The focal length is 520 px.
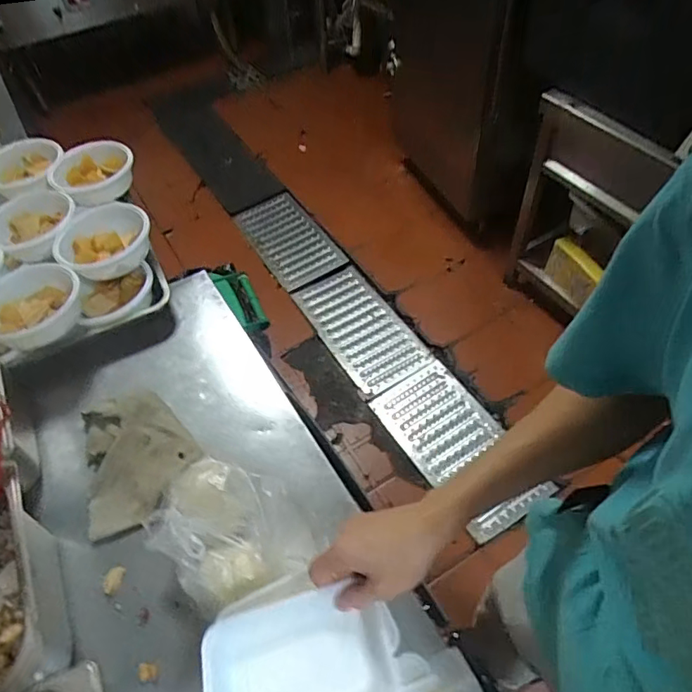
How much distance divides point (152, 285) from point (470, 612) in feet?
3.655

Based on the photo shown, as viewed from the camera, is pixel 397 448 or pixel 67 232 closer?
pixel 67 232

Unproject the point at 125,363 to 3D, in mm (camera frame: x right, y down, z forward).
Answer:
(-385, 31, 909)

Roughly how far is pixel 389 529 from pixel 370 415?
1258mm

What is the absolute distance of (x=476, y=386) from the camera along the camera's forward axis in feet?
5.625

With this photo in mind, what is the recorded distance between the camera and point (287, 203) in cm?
248.2

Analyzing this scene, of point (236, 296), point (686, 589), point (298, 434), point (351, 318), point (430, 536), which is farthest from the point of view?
point (351, 318)

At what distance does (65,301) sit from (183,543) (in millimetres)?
529

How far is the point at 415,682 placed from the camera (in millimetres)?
505

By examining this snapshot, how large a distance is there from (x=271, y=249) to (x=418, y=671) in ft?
6.338

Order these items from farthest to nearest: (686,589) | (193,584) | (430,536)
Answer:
(193,584) > (430,536) > (686,589)

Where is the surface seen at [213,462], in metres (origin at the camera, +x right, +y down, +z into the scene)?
(-0.172, 0.151, 0.678)

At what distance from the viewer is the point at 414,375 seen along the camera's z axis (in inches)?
70.41

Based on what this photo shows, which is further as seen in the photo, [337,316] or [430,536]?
[337,316]

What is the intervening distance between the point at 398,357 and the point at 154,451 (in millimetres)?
1190

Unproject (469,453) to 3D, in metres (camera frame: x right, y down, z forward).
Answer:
(0.389, 0.338, 1.643)

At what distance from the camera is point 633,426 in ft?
1.525

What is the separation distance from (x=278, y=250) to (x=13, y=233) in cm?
124.2

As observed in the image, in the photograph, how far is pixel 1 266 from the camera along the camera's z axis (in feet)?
3.249

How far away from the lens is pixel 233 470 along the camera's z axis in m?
0.678

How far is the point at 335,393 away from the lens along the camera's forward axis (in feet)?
5.851

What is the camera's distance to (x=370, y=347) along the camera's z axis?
74.56 inches

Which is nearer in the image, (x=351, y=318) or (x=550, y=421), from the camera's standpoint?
(x=550, y=421)
